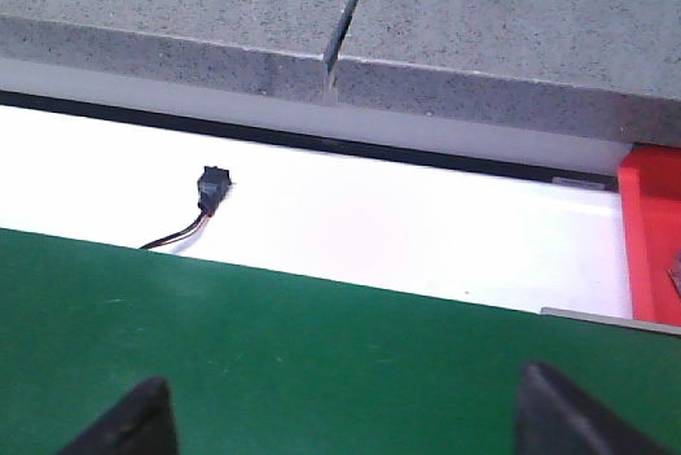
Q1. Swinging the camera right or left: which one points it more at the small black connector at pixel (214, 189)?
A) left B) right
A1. A)

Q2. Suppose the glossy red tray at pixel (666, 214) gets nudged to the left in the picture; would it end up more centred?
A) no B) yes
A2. B)

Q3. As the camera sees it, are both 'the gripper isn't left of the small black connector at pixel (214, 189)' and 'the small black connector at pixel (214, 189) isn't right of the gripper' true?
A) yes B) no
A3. A)

